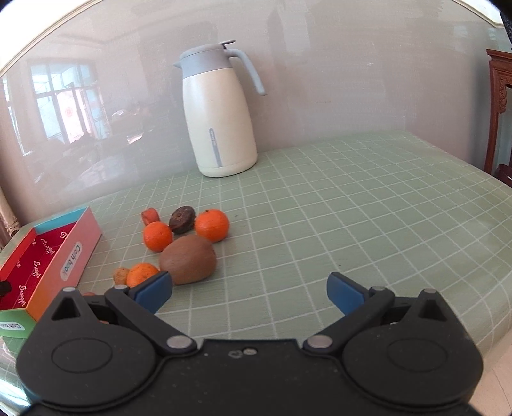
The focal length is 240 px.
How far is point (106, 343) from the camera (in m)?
0.049
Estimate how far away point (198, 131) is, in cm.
41.3
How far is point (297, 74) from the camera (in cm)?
47.1
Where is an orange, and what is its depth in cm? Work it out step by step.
Pixel: (212, 223)
Edge pixels: (197, 216), (227, 232)
Apparent size = sqrt((227 - 197)^2 + (232 - 216)^2) = 34 px
Real size: about 4.1 cm
Distance from the camera = focal length * real size / apparent size = 240 * 4.1 / 34 = 28.9 cm
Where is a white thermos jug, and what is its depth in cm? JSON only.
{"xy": [219, 124], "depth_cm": 40.2}
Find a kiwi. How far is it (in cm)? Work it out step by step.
Pixel: (189, 259)
Edge pixels: (180, 237), (194, 281)
Apparent size = sqrt((194 - 180)^2 + (281 - 237)^2) = 46 px
Real size: about 4.5 cm
Distance from the camera = focal length * real size / apparent size = 240 * 4.5 / 46 = 23.5 cm
